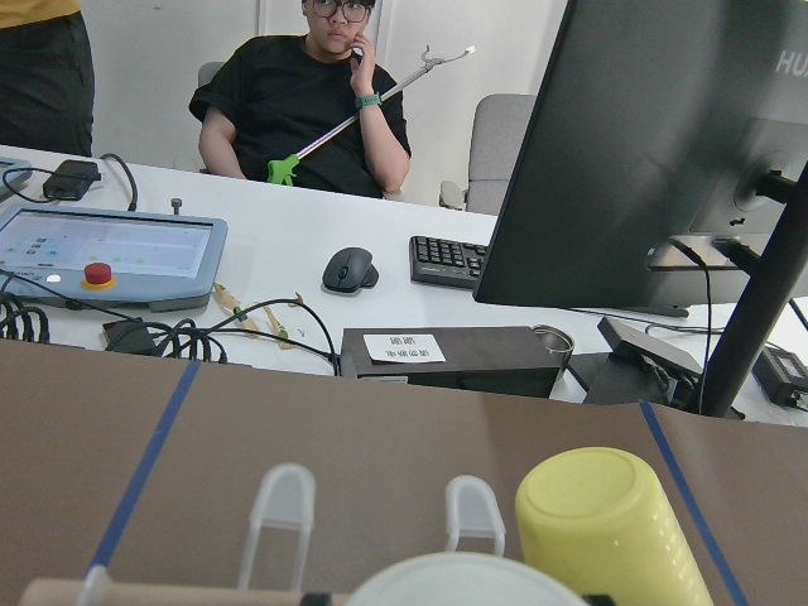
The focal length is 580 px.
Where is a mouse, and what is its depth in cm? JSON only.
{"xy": [349, 272], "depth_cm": 82.2}
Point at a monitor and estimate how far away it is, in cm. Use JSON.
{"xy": [672, 101], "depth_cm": 50.0}
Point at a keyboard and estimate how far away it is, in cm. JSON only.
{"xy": [438, 261], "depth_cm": 91.5}
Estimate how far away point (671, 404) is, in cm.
68.2
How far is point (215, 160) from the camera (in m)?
1.46
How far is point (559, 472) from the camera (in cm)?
23.6
